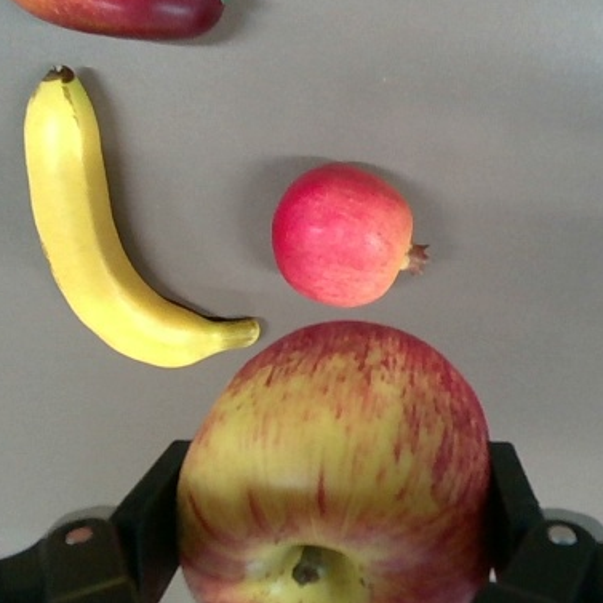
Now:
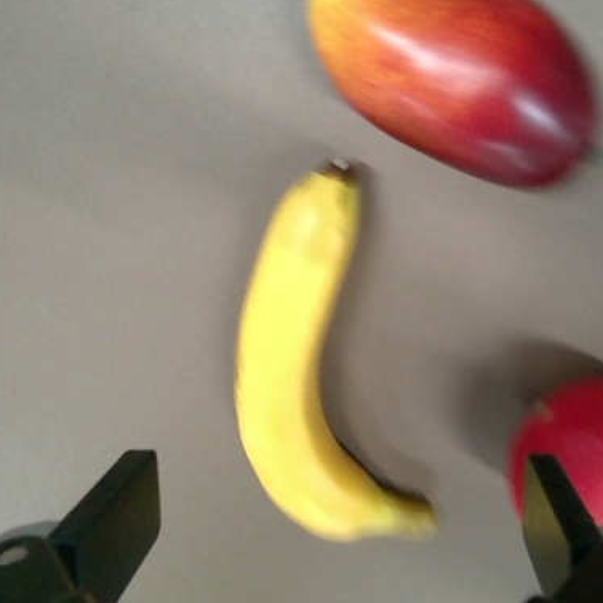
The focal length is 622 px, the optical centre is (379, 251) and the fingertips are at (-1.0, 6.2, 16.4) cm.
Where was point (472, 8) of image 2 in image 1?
out of view
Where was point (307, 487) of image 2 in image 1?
[144, 334]
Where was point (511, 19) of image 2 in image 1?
out of view
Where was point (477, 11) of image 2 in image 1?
out of view
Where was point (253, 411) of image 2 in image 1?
[73, 286]
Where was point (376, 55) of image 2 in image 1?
out of view
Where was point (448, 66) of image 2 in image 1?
out of view
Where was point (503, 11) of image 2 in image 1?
out of view
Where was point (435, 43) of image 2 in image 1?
out of view
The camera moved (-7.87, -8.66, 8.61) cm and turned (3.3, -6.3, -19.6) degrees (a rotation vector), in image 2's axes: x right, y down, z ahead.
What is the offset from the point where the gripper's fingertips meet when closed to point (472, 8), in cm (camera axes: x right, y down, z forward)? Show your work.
Same point in image 1: out of view, so can't triangulate
Estimated depth: about 20.9 cm
Right of the camera = (x - centre x) * depth / focal length = (472 - 379) * 20.9 / 622 = 3.1 cm
Down from the camera = (y - centre y) * depth / focal length = (8 - 251) * 20.9 / 622 = -8.2 cm
Offset = (right, down, depth) - fingertips = (3.1, -8.2, 20.9) - (-1.0, 6.2, 16.4) = (4.1, -14.4, 4.5) cm
Between the fingers? no
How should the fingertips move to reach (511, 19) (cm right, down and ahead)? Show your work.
Same point in image 1: out of view, so can't triangulate
Estimated depth: about 20.8 cm
Right of the camera = (x - centre x) * depth / focal length = (511 - 379) * 20.8 / 622 = 4.4 cm
Down from the camera = (y - centre y) * depth / focal length = (19 - 251) * 20.8 / 622 = -7.8 cm
Offset = (right, down, depth) - fingertips = (4.4, -7.8, 20.8) - (-1.0, 6.2, 16.4) = (5.4, -14.0, 4.4) cm
Between the fingers? no
